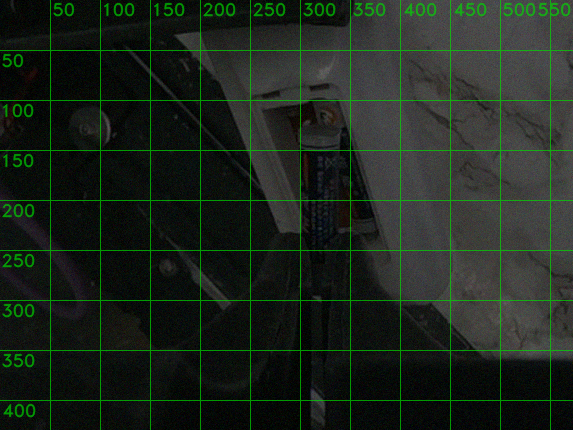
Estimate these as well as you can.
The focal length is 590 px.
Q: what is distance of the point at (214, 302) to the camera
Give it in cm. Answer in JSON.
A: {"estimate_cm": 38.3}
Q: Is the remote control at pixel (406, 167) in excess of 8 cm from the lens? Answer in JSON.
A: {"estimate": true}
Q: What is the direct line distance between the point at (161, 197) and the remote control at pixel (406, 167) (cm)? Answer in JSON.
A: {"estimate_cm": 25.9}
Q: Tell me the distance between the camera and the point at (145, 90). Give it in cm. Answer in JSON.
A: {"estimate_cm": 37.8}
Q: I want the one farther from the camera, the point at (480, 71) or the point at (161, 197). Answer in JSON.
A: {"estimate": "point at (161, 197)"}
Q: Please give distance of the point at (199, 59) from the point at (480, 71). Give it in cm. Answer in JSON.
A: {"estimate_cm": 16.7}
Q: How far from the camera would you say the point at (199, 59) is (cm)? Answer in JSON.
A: {"estimate_cm": 36.0}
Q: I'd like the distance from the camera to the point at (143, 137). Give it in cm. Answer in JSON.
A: {"estimate_cm": 38.2}
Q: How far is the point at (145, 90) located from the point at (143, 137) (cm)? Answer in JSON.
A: {"estimate_cm": 2.9}
